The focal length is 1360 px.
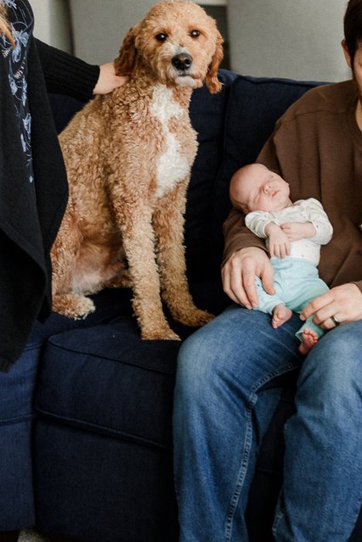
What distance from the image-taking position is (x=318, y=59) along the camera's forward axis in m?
4.14

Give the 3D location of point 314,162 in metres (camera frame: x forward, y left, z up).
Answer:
(2.40, -0.24, 0.19)

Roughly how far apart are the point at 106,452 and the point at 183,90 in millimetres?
675

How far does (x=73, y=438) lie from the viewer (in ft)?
7.73

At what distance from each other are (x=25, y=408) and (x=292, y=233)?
1.83 feet

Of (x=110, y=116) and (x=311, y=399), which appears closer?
(x=311, y=399)

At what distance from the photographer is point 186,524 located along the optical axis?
6.95 ft

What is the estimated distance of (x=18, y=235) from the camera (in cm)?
203

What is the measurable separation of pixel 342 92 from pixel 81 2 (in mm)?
2314

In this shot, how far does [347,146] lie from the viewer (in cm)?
236

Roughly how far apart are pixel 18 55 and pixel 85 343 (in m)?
0.56

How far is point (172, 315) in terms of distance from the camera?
2.60m

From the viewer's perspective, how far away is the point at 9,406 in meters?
2.37

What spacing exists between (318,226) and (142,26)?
19.6 inches

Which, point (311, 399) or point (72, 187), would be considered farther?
point (72, 187)

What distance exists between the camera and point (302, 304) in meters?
2.29

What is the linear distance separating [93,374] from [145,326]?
0.55ft

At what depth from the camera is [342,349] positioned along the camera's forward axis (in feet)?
6.72

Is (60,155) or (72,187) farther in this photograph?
(72,187)

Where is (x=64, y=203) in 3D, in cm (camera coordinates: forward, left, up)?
(222, 19, 11)

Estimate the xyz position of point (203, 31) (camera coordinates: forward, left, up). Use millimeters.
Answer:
(2460, -41, 436)
